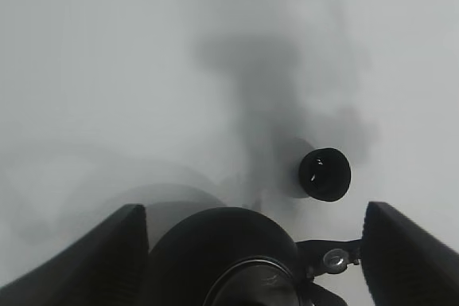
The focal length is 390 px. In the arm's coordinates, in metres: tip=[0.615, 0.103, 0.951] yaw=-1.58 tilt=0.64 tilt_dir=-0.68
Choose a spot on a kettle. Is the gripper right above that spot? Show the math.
Kettle: pixel (238, 272)
Spot straight below the gripper: (130, 196)
Offset right in the image ≈ 0.055 m
Offset up in the image ≈ -0.045 m
Image right, in the arm's axes = (cos(yaw), sin(yaw)) = (cos(-1.58), sin(-1.58)) = (-0.009, -1.000)
Image up, in the arm's axes = (-sin(yaw), cos(yaw)) = (1.000, -0.009)
Move = offset right × image right + offset up × image up = 0.055 × (-0.009, -1.000) + (-0.045) × (1.000, -0.009) = (-0.045, -0.055) m
New position = tip + move = (0.615, 0.103) + (-0.045, -0.055) = (0.570, 0.048) m
Length of the move = √((-0.045)² + (-0.055)²) = 0.071 m
Lined up (within 0.02 m)? 0.071 ≥ 0.02, so no
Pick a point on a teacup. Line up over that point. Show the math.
Teacup: pixel (325, 174)
Spot straight below the gripper: (130, 196)
Offset right in the image ≈ 0.183 m
Offset up in the image ≈ 0.020 m
Image right, in the arm's axes = (cos(yaw), sin(yaw)) = (cos(-1.58), sin(-1.58)) = (-0.009, -1.000)
Image up, in the arm's axes = (-sin(yaw), cos(yaw)) = (1.000, -0.009)
Move = offset right × image right + offset up × image up = 0.183 × (-0.009, -1.000) + 0.020 × (1.000, -0.009) = (0.018, -0.183) m
New position = tip + move = (0.615, 0.103) + (0.018, -0.183) = (0.633, -0.080) m
Length of the move = √(0.018² + (-0.183)²) = 0.184 m
Lined up before the move (within 0.02 m)? 0.184 ≥ 0.02, so no
